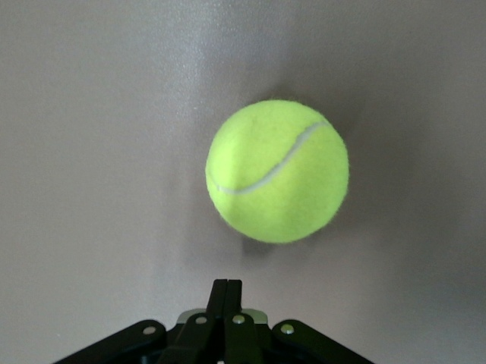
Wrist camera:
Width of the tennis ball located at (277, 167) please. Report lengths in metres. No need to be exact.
Approx. 0.07 m
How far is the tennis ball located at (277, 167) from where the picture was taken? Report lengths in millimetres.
Approx. 125 mm
